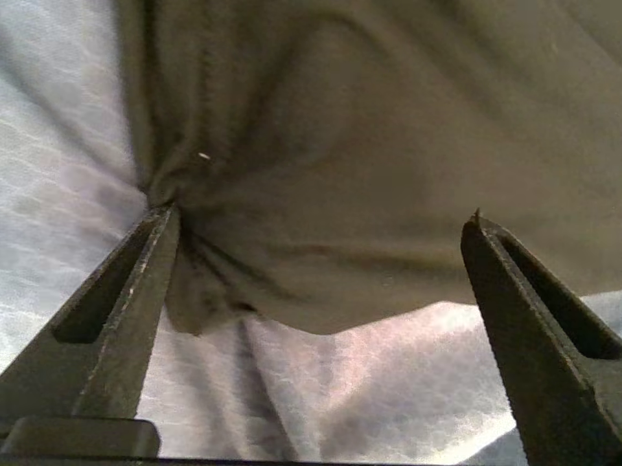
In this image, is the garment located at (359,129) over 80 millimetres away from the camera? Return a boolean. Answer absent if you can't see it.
True
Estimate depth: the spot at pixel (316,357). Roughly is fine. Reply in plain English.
From the viewpoint of this photo, the spot at pixel (316,357) is 144 millimetres away.
